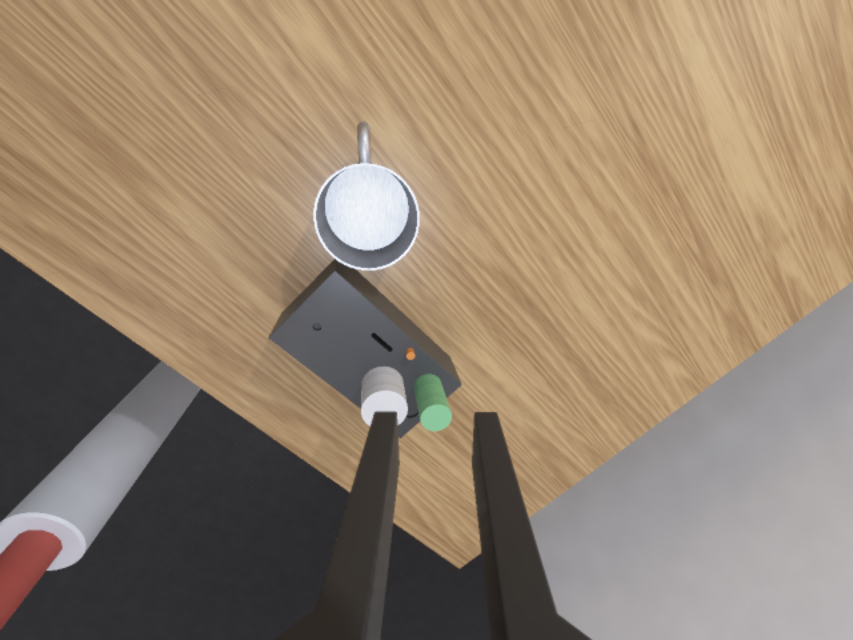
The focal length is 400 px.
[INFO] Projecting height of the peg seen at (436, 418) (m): 0.052 m
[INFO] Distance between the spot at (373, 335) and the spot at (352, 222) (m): 0.110 m
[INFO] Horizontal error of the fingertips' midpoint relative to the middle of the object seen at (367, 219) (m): 0.018 m
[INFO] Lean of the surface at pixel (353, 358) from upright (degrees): 90°
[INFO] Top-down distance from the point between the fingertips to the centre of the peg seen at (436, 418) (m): 0.156 m
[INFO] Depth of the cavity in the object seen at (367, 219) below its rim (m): 0.067 m
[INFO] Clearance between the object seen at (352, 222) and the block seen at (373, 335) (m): 0.011 m
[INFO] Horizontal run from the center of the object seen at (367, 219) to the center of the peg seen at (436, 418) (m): 0.171 m
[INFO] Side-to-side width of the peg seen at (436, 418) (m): 0.028 m
